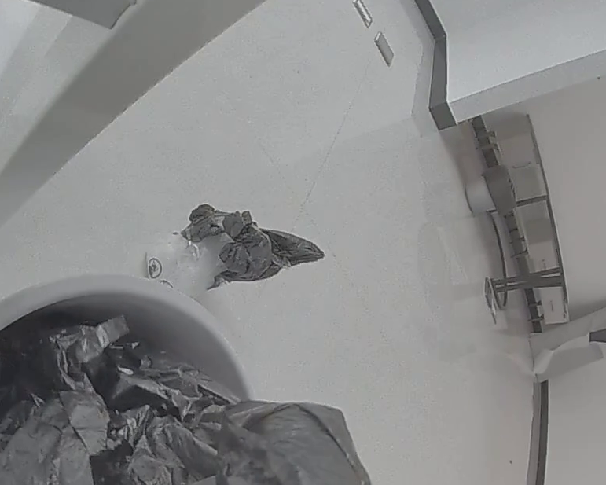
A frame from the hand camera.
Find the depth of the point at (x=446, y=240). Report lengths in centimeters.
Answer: 167.5 centimeters.
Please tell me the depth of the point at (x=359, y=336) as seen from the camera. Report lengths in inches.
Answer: 35.6 inches.
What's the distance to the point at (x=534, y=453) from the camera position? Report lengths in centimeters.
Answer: 323.7 centimeters.
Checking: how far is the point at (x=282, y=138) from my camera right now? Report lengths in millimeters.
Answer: 813 millimeters.
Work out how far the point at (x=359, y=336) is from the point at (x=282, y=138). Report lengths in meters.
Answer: 0.455 meters.
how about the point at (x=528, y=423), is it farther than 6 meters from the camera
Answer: No.
